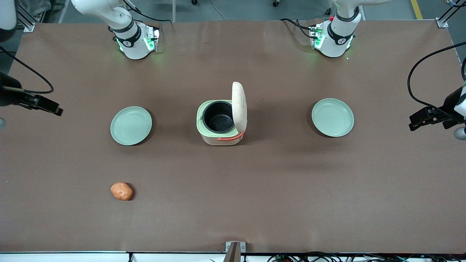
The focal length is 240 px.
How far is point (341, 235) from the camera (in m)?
0.97
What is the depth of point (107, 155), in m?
1.11
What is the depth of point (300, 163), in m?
1.08
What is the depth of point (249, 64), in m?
1.27
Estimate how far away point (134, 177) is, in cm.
107.6
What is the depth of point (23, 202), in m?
1.04
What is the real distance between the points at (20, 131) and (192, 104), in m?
0.84
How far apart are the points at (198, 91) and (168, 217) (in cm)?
61.0
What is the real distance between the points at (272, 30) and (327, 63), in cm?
35.7
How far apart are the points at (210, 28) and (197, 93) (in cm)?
41.1
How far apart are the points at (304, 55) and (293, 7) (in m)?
1.51
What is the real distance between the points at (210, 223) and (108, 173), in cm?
51.3
